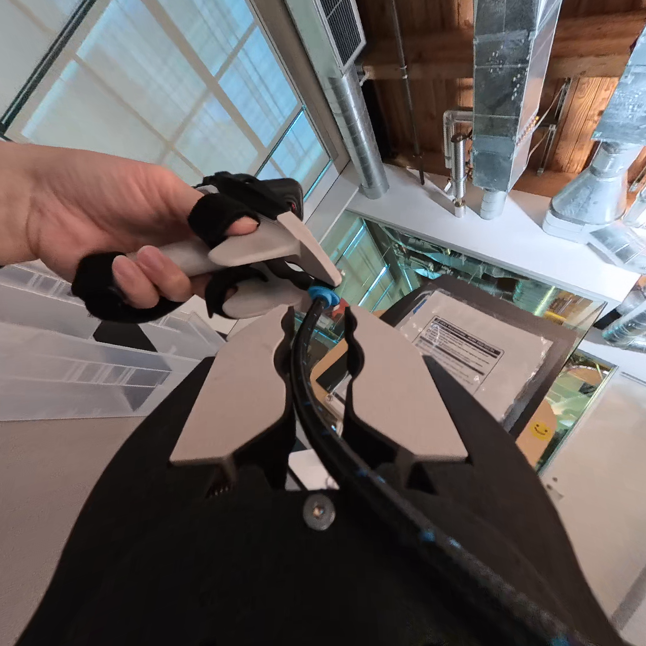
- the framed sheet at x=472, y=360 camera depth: 0.5 metres
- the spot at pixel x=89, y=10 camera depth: 1.7 metres
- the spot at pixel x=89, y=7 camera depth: 1.7 metres
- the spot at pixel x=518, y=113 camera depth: 1.7 metres
